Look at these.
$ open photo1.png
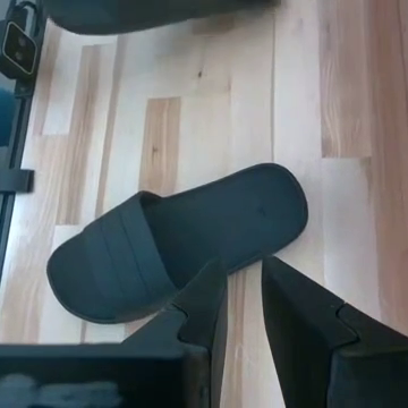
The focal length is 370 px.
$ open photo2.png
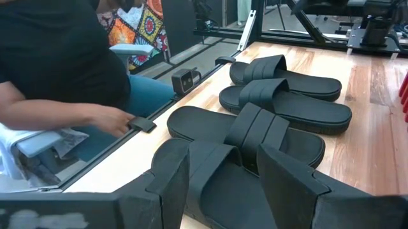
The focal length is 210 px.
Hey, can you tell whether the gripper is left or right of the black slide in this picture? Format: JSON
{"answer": "left"}
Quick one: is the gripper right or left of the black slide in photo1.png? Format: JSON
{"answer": "right"}
